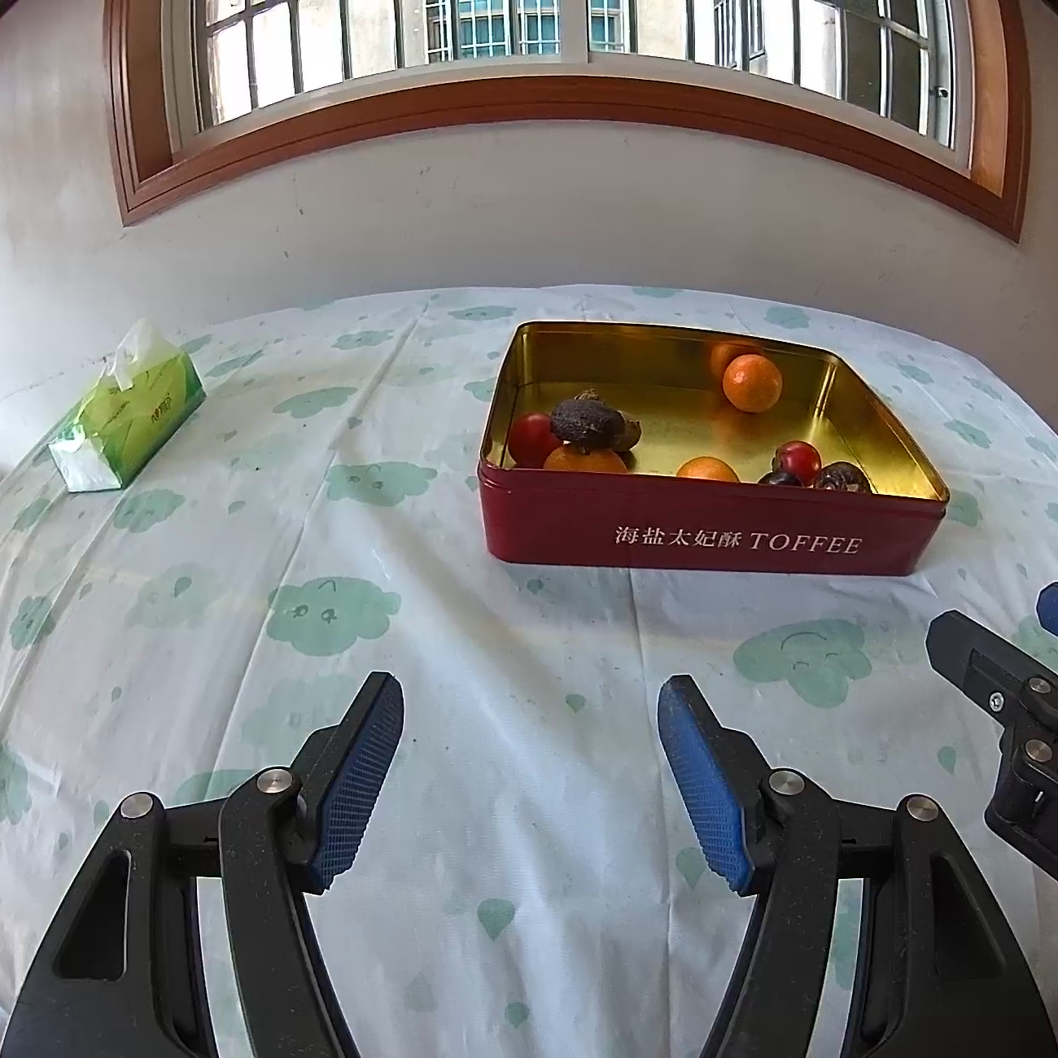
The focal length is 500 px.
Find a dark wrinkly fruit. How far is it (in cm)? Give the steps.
Pixel: (591, 424)
Opposite edges: (554, 408), (620, 436)
Apparent size = √((620 - 554)² + (436 - 408)²) = 72 px
Actual size ≈ 3.2 cm
Distance from the camera = focal length · actual size / apparent size = 500 · 3.2 / 72 = 22.2 cm
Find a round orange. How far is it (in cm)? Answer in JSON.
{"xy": [754, 383], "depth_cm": 29.9}
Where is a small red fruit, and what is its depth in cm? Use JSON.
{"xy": [532, 442], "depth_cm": 25.9}
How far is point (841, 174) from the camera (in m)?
0.450
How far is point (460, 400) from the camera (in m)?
0.339
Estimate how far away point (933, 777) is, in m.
0.139
